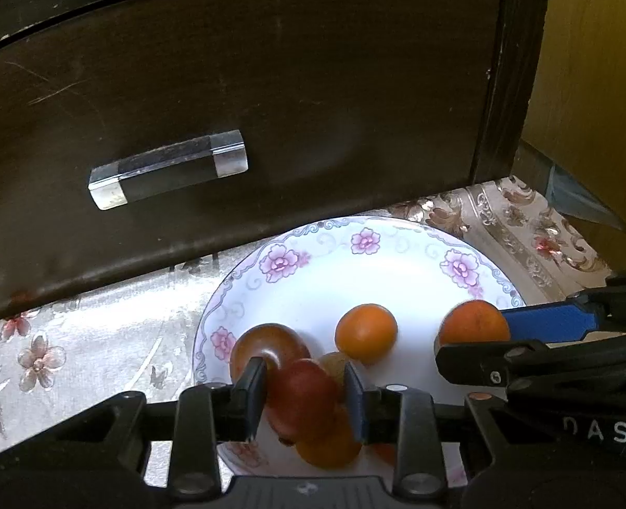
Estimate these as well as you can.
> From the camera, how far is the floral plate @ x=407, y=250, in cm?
Roughly 24.1 centimeters.
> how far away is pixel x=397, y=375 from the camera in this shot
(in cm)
20.1 centimeters or so.
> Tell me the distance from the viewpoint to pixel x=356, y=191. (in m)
Pixel x=356, y=191 sits about 0.273 meters away.
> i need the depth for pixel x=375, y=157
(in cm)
I'd say 25.8 centimeters.
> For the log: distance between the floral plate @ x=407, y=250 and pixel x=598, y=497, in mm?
roughly 203 millimeters
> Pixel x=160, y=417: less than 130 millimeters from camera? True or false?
True
